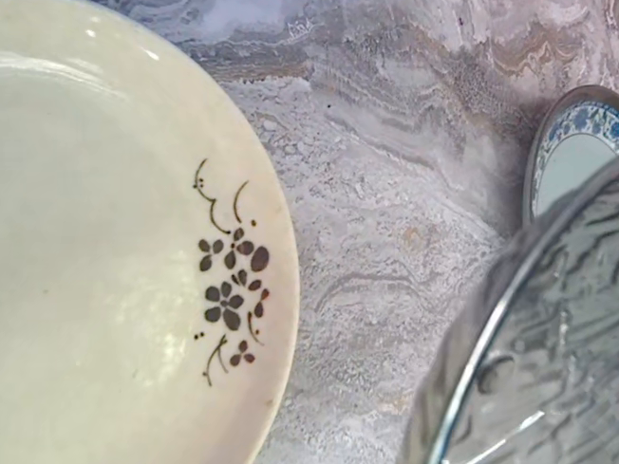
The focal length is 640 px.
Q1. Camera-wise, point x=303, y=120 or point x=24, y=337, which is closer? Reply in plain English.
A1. Point x=24, y=337 is nearer the lens.

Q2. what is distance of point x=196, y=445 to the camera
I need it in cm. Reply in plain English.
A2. I'd estimate 20.0 centimeters.

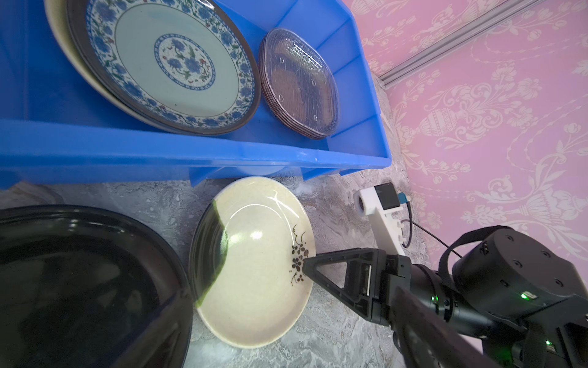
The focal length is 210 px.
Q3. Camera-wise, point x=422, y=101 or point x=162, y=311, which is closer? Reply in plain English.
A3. Point x=162, y=311 is nearer the lens.

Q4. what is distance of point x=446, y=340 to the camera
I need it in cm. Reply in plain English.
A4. I'd estimate 6.3 centimeters.

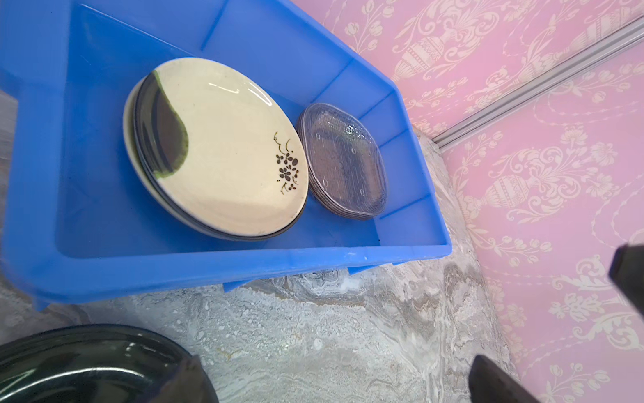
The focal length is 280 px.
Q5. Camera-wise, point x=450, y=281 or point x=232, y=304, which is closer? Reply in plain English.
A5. Point x=232, y=304 is nearer the lens.

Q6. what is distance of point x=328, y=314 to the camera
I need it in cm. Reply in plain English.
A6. I'd estimate 28.9 centimeters.

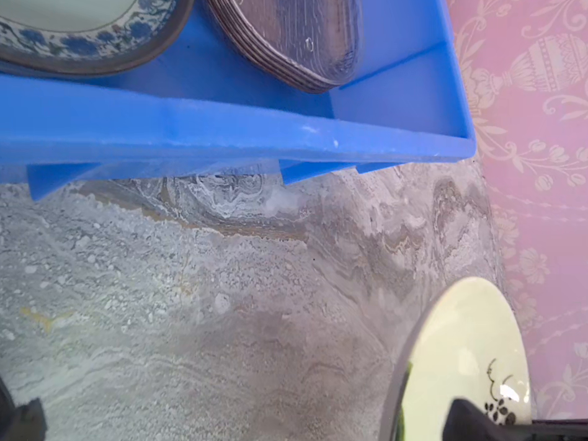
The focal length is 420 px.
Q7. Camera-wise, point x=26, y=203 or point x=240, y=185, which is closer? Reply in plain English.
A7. Point x=26, y=203 is nearer the lens.

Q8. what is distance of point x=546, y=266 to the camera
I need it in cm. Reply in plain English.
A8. I'd estimate 70.1 centimeters.

